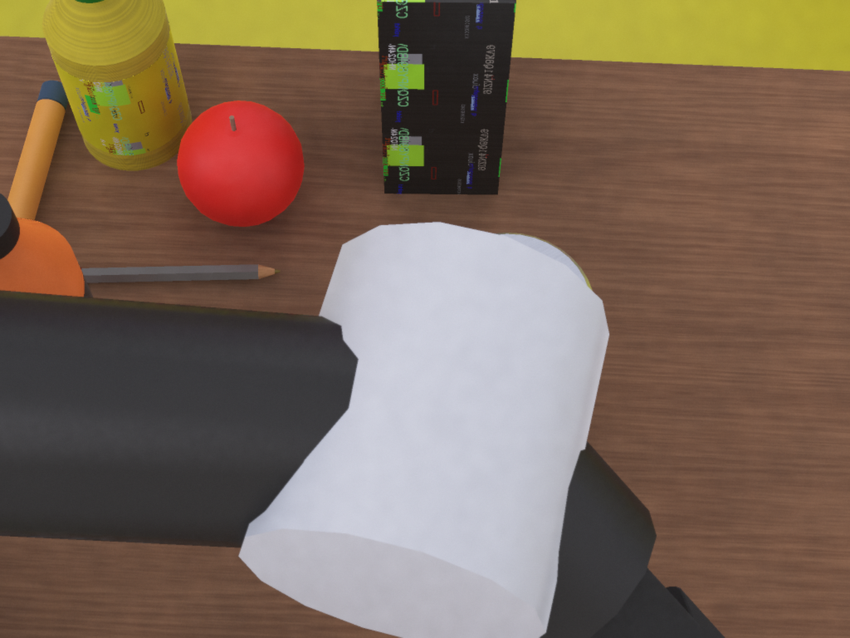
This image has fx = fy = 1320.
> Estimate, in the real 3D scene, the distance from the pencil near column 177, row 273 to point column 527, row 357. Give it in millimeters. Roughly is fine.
355mm
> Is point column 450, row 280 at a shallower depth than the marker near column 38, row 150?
yes
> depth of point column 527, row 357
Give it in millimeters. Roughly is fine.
396mm
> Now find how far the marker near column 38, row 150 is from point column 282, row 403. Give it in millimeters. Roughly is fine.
413mm
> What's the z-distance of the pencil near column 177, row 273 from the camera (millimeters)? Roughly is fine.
709mm
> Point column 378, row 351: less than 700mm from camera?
yes
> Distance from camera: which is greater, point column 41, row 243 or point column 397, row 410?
point column 41, row 243
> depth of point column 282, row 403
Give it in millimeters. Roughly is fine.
383mm
